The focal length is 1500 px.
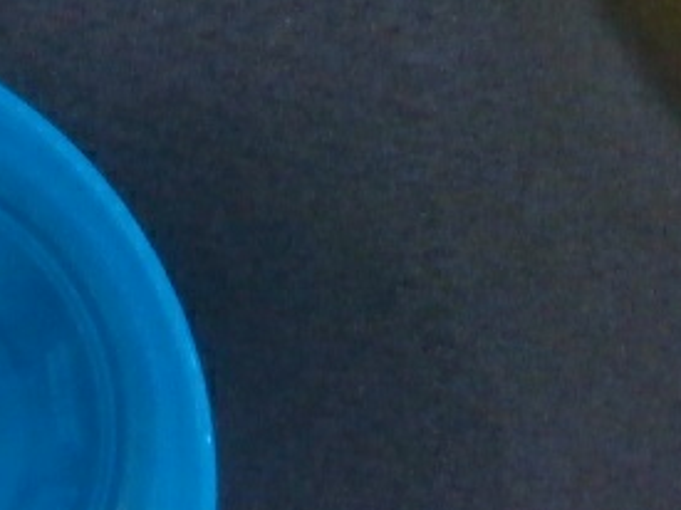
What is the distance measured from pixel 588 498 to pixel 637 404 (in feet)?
0.053

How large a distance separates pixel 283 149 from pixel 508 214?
3.6cm

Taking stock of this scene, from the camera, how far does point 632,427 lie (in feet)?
0.758

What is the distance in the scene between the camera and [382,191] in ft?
0.754

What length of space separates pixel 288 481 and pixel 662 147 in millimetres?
76

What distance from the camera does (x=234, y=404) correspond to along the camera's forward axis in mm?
231

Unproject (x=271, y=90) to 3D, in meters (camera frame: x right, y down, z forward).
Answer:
(-0.011, -0.025, 0.229)

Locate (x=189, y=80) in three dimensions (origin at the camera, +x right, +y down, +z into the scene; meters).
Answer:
(-0.023, -0.027, 0.229)

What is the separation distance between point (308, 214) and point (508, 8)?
0.144 ft

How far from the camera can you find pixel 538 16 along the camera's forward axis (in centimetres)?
22.9

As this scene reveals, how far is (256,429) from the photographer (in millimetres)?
231

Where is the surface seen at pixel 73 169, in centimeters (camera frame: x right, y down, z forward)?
(-3.3, -1.1, 18.5)

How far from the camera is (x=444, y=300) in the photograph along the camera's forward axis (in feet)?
0.756

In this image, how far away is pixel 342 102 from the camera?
0.230 metres

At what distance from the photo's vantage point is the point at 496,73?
22.9cm

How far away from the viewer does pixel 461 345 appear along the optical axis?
9.08 inches
